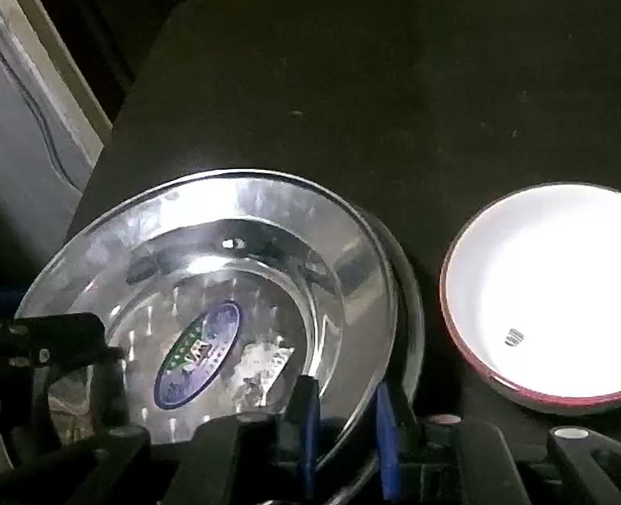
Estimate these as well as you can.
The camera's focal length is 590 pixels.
Query: What depth would a depth sensor at the camera report for point (556, 261)?
Result: 204 millimetres
Query: What depth would a depth sensor at the camera report for point (605, 152)?
Result: 257 millimetres
Query: What depth would a depth sensor at the camera report for point (71, 163)?
Result: 1015 millimetres
Query: What depth would a depth sensor at the camera report for point (10, 80)?
Result: 867 millimetres
Query: What depth would a depth sensor at the camera report for point (611, 455)?
Result: 76 millimetres
Query: What depth would a depth sensor at the camera report for point (380, 131)?
Result: 313 millimetres
Query: Guess how far point (123, 356) is from the lens.
Result: 220 millimetres
Query: How far apart, point to point, are point (380, 131) and point (556, 261)?
Result: 139 millimetres
